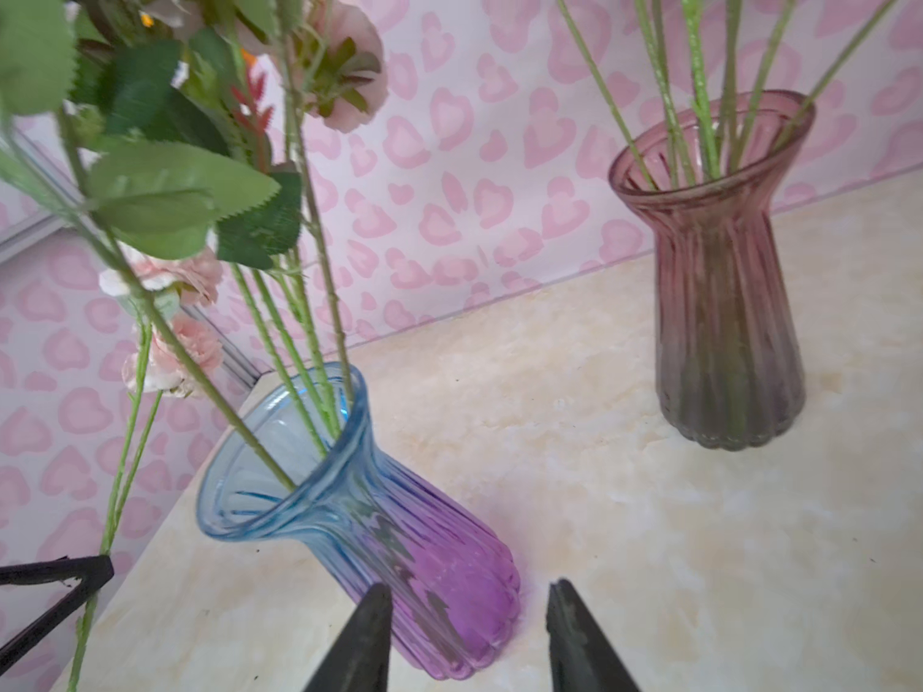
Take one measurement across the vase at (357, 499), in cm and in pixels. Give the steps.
Actual span: about 21.2 cm
Edges: (257, 436), (518, 601)
Span in pixels = sqrt((518 - 257)^2 + (601 - 436)^2) = 309 px
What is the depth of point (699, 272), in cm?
24.3
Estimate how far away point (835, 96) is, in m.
0.425
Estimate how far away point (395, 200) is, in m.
0.594
